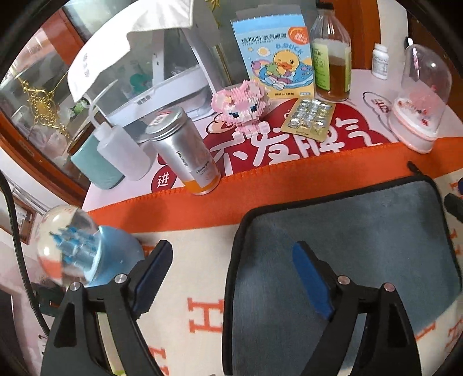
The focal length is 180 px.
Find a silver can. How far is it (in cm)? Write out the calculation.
Position in the image: (185, 153)
Edges: (168, 166), (201, 137)
Span in pixels = √((201 - 168)² + (166 - 137)²) = 44 px
Actual span ≈ 5.0 cm
Depth = focal length × actual span / span in pixels = 180 × 5.0 / 44 = 20.5 cm
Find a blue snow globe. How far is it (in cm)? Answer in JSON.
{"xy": [81, 249], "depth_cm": 14.0}
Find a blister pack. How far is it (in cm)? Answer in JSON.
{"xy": [310, 116], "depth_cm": 25.2}
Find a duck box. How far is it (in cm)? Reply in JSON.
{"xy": [275, 61], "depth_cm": 23.6}
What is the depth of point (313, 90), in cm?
26.8
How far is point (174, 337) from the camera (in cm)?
15.5
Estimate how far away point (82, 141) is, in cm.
24.2
